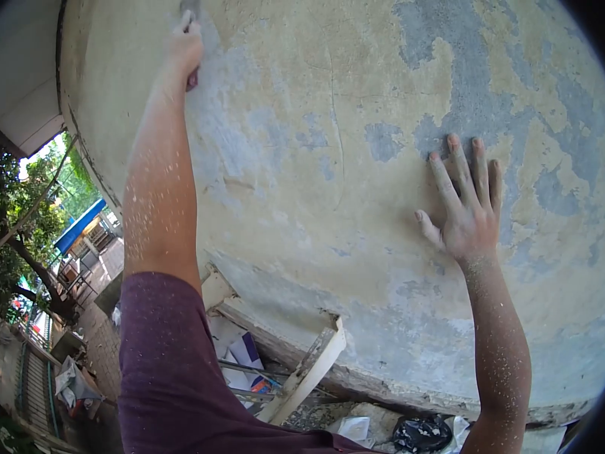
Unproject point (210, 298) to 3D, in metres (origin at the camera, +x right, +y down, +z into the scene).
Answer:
(-0.415, 0.329, 0.963)

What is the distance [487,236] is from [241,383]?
69.67 inches

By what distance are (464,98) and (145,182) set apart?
33.2 cm

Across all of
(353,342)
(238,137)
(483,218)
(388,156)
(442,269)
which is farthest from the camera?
(353,342)

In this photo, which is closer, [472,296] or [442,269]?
[472,296]

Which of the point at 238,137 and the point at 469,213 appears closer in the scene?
the point at 469,213

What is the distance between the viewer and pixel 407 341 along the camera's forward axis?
0.541 m

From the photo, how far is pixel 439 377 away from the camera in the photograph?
1.940ft

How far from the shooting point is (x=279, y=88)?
0.915 feet

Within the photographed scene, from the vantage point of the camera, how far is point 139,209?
17.4 cm

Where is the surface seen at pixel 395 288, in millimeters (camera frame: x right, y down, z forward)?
(186, 122, 428)

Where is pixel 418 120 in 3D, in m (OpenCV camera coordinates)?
(0.132, -0.118, 0.218)

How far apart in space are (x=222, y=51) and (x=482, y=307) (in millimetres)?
508

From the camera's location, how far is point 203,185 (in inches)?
21.91

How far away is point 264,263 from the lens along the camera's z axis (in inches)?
25.72

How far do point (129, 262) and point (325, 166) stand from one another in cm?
27.8

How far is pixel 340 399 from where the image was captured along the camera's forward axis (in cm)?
166.8

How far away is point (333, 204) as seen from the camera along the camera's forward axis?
367 mm

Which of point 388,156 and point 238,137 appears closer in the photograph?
point 388,156

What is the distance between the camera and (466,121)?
18.5 centimetres

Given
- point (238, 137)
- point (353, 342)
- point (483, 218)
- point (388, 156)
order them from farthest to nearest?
point (353, 342)
point (238, 137)
point (388, 156)
point (483, 218)

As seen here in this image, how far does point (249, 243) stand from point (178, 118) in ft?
1.439

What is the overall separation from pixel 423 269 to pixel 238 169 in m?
0.388
